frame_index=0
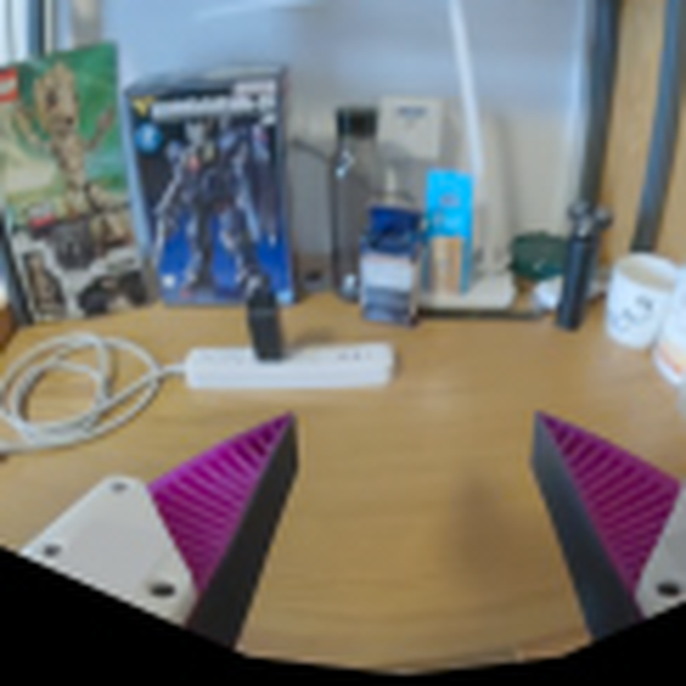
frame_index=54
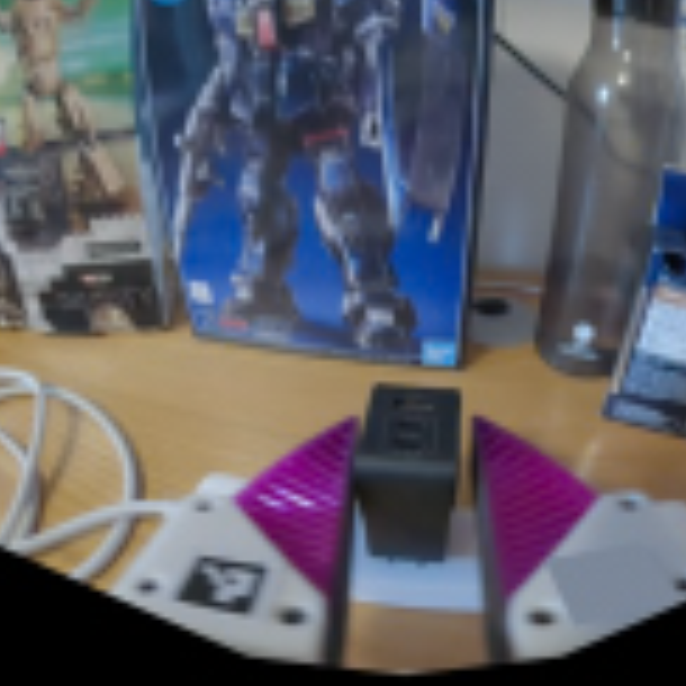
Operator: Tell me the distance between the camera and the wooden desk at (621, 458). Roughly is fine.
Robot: 24 centimeters
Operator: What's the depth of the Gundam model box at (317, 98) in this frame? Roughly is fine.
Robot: 22 centimeters
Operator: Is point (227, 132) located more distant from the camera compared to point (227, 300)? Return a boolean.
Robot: False
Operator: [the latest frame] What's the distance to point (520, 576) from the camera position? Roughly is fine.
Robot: 8 centimeters
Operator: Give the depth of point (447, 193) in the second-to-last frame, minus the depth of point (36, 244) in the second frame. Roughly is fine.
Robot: 24 centimeters
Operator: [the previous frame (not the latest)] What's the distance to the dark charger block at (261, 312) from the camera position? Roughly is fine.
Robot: 49 centimeters
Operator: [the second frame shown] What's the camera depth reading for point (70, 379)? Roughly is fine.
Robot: 31 centimeters
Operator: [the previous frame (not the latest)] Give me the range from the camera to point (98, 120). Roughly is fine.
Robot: 52 centimeters
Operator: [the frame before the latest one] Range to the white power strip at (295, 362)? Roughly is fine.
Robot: 53 centimeters
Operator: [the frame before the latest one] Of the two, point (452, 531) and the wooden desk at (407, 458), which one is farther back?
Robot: The wooden desk at (407, 458)
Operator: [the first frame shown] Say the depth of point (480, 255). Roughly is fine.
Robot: 66 centimeters
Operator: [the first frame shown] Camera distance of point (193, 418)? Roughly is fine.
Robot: 50 centimeters
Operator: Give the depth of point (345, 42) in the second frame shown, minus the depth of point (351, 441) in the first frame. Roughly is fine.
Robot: -27 centimeters
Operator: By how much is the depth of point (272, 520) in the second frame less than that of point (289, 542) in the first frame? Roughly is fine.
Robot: 28 centimeters
